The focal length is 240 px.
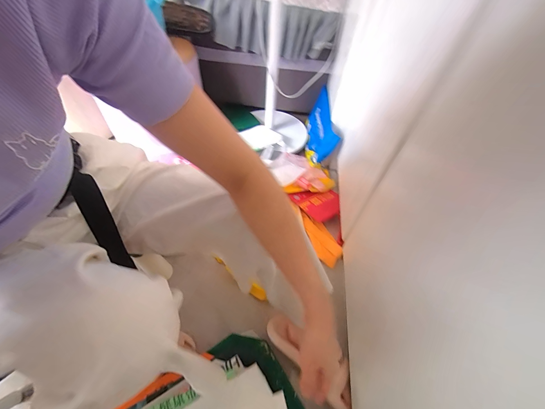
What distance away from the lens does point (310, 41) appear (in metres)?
0.87

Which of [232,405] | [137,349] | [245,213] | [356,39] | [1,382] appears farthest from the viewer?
[356,39]

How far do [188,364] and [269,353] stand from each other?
0.724 feet

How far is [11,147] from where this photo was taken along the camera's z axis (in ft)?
0.52

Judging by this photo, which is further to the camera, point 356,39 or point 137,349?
point 356,39

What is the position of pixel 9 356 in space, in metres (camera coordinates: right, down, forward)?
(-0.234, 0.135, 0.211)

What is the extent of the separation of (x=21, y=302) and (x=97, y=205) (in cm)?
16.9

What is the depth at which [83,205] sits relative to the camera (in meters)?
0.34

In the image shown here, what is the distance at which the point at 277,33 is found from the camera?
2.842ft

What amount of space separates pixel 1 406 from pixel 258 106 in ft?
3.76

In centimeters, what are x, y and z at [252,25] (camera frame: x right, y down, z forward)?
(-7.0, -63.3, 83.8)

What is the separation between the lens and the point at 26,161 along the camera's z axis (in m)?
0.17

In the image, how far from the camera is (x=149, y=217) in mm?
385

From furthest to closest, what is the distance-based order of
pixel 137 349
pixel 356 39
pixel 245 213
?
pixel 356 39, pixel 245 213, pixel 137 349

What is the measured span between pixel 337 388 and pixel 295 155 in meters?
0.76

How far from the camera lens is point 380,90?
1.05m

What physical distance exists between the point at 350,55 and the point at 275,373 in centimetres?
121.3

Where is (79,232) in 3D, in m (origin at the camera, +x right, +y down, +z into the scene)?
(-0.281, 0.041, 0.346)

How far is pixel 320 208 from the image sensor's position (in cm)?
82.5

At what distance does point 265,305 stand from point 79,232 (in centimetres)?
45.7

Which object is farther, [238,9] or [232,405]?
[238,9]

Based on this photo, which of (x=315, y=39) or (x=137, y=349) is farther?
(x=315, y=39)

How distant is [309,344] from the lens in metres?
0.30
